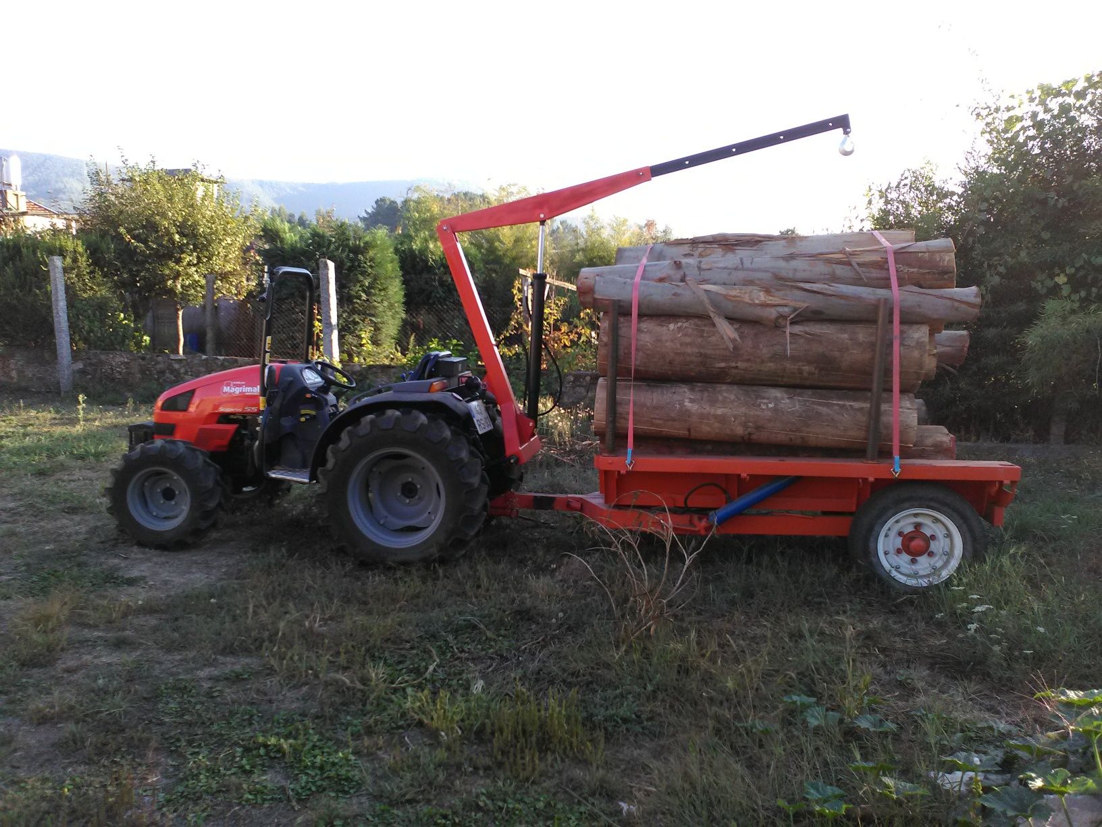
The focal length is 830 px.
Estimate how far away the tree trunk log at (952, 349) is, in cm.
561.7
